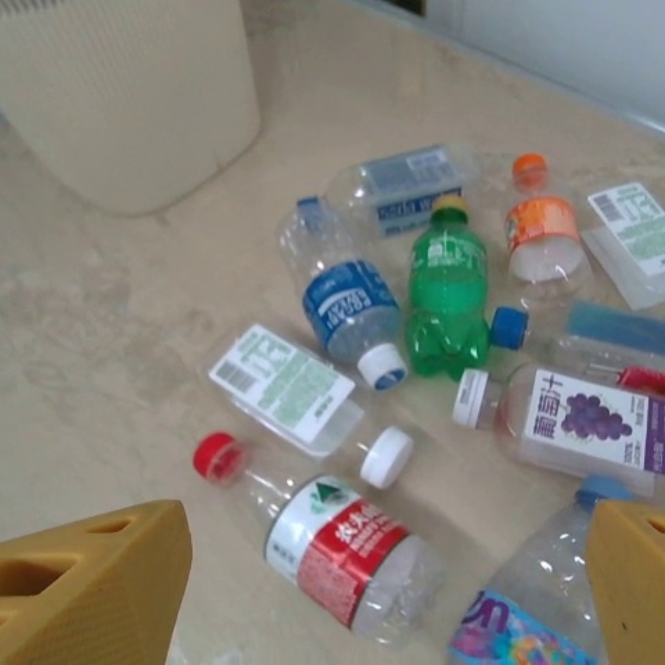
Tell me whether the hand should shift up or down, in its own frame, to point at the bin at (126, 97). Shift up.
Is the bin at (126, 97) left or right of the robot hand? Left.
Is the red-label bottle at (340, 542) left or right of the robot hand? Left.
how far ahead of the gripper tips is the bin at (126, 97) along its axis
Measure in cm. 39.4 centimetres ahead.
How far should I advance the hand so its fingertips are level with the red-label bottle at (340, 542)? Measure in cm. 14.0 centimetres forward.
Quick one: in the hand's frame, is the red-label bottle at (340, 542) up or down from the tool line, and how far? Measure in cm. The gripper should go 16.0 centimetres down.
